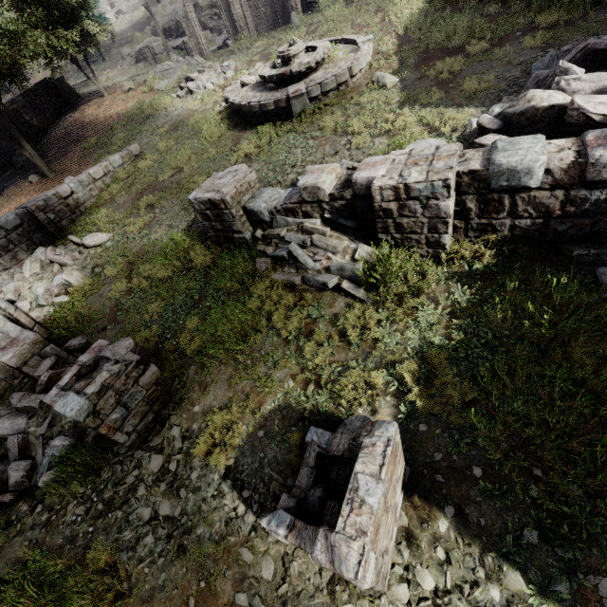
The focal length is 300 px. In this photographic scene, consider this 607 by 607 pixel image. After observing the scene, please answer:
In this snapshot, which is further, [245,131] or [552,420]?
[245,131]

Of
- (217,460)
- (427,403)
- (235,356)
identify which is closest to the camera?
(427,403)

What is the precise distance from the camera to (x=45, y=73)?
198ft

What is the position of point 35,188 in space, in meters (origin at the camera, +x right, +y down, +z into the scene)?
(-15.28, -6.57, 17.31)

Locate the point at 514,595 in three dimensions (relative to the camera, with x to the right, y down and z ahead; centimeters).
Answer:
(225, 311, 324)

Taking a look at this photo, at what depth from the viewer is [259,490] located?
4.58 meters

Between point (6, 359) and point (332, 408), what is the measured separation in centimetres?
722

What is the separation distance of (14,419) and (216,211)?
612 centimetres

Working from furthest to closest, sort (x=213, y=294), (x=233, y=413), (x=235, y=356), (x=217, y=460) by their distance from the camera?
(x=213, y=294) → (x=235, y=356) → (x=233, y=413) → (x=217, y=460)

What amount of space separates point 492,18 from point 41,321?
697 inches

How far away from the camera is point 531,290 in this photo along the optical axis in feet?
15.9

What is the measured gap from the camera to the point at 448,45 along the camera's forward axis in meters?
10.2

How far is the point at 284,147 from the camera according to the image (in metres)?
10.2

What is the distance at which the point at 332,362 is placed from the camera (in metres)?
5.23

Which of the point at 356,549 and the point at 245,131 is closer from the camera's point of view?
the point at 356,549

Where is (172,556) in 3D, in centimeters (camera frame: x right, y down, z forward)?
(-189, 363, 436)

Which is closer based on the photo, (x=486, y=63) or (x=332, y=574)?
(x=332, y=574)

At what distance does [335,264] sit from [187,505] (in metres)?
4.93

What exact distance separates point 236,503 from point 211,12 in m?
46.7

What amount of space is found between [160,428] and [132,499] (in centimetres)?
114

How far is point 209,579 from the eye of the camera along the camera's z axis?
4043mm

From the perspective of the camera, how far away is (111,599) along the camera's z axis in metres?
4.02

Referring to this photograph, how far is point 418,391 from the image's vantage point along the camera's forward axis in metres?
4.50
